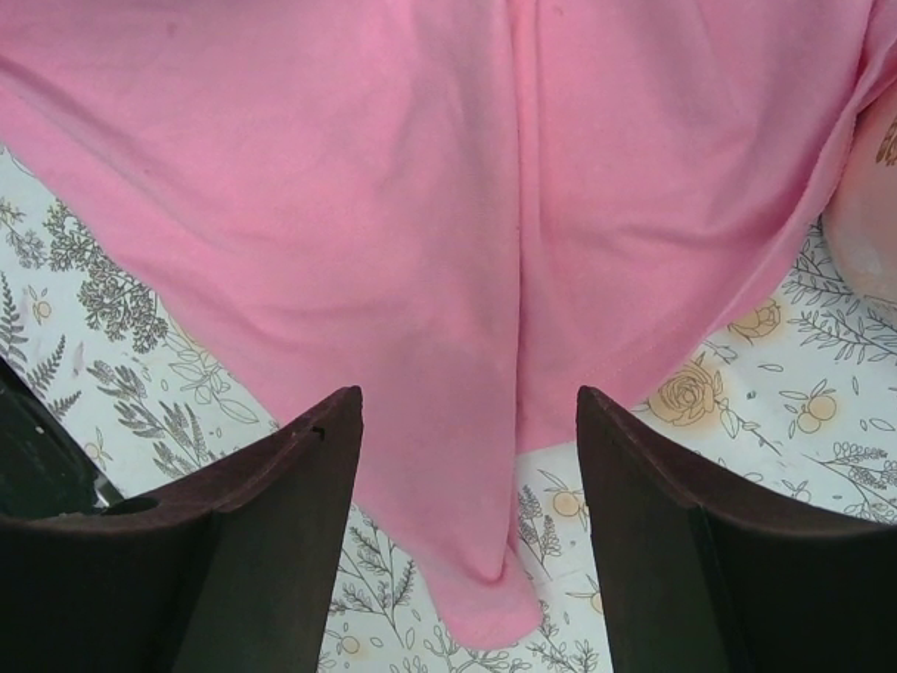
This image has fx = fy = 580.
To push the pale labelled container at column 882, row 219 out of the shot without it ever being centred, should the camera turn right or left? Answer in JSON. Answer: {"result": "left"}
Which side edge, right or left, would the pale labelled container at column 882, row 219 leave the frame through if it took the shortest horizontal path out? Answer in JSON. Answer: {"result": "right"}
